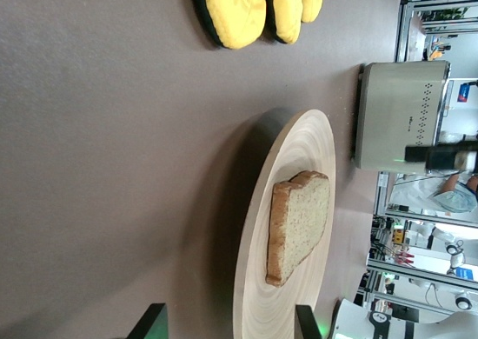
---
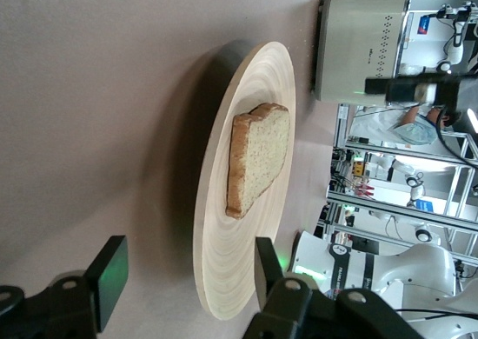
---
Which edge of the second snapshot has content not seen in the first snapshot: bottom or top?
Bottom.
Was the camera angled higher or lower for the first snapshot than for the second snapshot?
Higher.
